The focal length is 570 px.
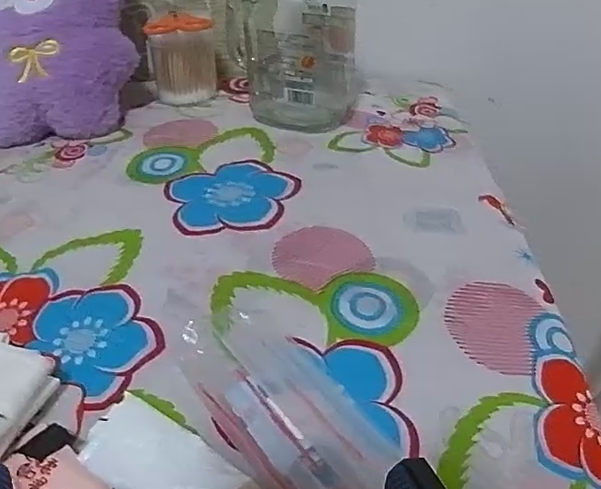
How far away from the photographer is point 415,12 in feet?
1.685

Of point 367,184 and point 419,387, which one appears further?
point 367,184

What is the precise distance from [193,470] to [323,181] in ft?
0.751

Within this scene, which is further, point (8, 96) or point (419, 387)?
point (8, 96)

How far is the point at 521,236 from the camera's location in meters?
0.325

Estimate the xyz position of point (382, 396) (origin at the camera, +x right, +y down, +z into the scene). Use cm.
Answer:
(3.5, 6.0, 22.3)

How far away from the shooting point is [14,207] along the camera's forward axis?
13.53 inches

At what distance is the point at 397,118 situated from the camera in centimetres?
45.5

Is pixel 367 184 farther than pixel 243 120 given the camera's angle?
No

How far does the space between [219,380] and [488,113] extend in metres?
0.474

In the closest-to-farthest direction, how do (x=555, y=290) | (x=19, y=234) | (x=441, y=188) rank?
(x=19, y=234)
(x=441, y=188)
(x=555, y=290)

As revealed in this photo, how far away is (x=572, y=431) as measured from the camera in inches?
8.19

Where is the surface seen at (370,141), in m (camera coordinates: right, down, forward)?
(0.054, -0.077, 0.418)

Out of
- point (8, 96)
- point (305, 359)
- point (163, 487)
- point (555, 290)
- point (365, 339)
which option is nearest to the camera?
point (163, 487)

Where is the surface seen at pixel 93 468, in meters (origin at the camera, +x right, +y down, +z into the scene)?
(-0.070, 0.077, 0.174)

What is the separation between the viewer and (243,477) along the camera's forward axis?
171 mm

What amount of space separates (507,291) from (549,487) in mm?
114

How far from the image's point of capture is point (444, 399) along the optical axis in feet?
0.730

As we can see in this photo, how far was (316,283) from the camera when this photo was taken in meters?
0.281

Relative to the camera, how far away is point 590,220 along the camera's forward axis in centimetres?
64.1

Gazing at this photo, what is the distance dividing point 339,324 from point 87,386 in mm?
115

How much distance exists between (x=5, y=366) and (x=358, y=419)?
13.9 cm

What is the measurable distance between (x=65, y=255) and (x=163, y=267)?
61 millimetres
